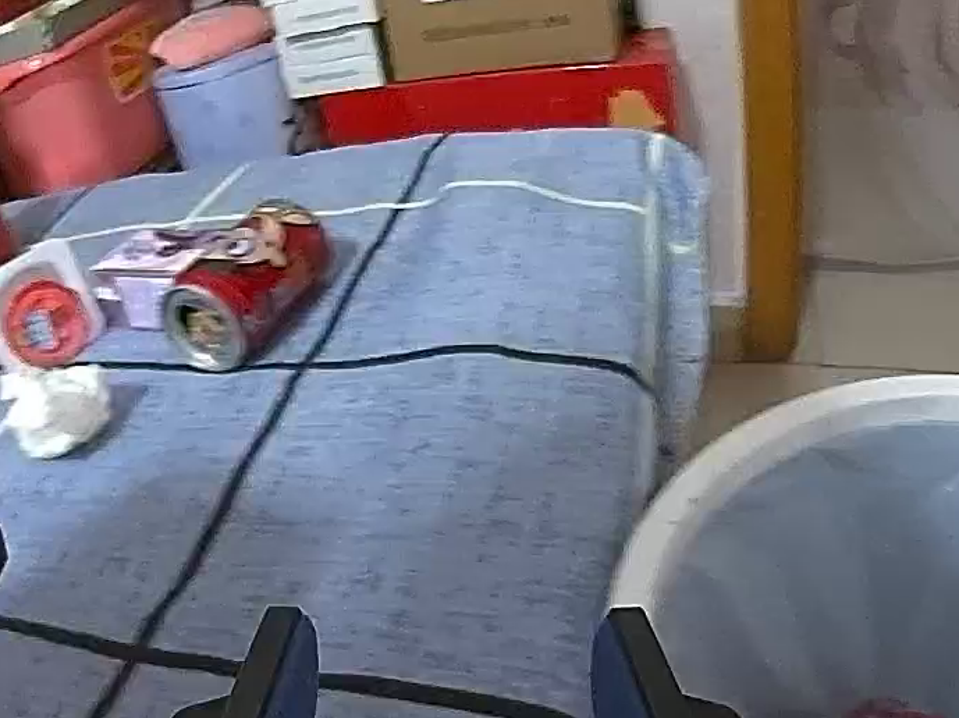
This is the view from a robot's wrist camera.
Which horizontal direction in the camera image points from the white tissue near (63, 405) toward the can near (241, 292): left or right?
Right.
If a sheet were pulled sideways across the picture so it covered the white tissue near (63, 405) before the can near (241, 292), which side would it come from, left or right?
Left.
